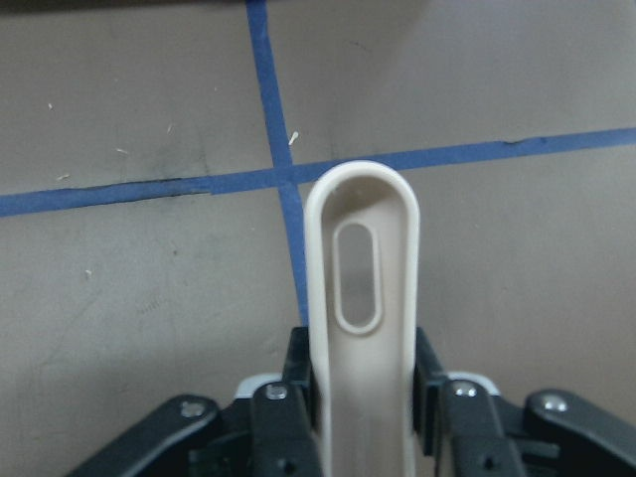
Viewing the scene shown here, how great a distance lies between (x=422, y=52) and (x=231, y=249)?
153 mm

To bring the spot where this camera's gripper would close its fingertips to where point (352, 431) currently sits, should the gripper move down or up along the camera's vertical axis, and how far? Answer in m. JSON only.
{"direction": "down", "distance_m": 0.027}

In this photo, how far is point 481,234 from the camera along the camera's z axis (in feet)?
0.80

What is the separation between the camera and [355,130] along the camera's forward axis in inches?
9.62

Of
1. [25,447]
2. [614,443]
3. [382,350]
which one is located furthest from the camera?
[25,447]

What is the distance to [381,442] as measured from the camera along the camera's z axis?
15.3 cm

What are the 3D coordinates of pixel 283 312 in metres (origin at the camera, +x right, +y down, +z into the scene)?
(-0.020, 0.036, 0.220)

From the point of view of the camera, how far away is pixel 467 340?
0.753 ft

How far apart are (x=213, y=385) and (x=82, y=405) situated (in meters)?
0.06

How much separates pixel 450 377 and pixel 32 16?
0.26 meters

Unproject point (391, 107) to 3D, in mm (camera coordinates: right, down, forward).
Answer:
(35, -70, 250)

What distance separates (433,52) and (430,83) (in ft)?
0.07

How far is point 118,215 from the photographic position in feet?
0.72

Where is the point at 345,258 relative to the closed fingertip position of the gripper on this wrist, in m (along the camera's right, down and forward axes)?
(-0.002, -0.028, 0.065)

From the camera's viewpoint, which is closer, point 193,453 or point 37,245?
point 193,453

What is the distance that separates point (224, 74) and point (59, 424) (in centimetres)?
18.1

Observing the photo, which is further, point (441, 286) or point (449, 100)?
point (449, 100)

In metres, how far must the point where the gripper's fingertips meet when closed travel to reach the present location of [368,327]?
0.01

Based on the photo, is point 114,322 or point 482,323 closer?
point 114,322

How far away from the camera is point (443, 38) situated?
263 mm

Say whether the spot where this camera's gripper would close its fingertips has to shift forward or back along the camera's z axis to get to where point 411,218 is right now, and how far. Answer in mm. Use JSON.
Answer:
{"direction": "back", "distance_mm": 22}

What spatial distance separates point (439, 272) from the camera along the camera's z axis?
0.771 ft

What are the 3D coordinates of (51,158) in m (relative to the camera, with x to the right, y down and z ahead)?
(-0.130, -0.037, 0.220)

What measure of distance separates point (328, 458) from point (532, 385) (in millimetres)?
133

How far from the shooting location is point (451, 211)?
24.3 cm

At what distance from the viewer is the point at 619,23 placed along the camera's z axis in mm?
283

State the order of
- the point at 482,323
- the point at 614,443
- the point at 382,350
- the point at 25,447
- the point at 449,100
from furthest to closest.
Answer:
1. the point at 449,100
2. the point at 482,323
3. the point at 25,447
4. the point at 382,350
5. the point at 614,443
